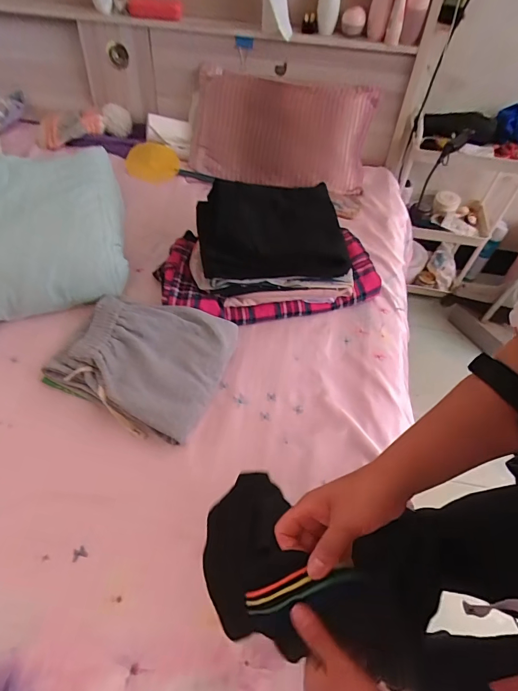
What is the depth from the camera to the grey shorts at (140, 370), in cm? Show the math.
Edges: (56, 352), (195, 428)
Real span parallel to the image plane ≈ 31.3 cm
Span in the image = √((195 − 56)² + (428 − 352)²) = 158 px
Focal length ≈ 390 px
Depth = focal length × real span / span in the image = 390 × 31.3 / 158 = 77.3 cm
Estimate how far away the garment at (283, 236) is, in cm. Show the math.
Edges: (197, 231), (342, 232)
Real span parallel to the image plane ≈ 30.8 cm
Span in the image = √((342 − 197)² + (232 − 231)²) = 145 px
Depth = focal length × real span / span in the image = 390 × 30.8 / 145 = 82.8 cm
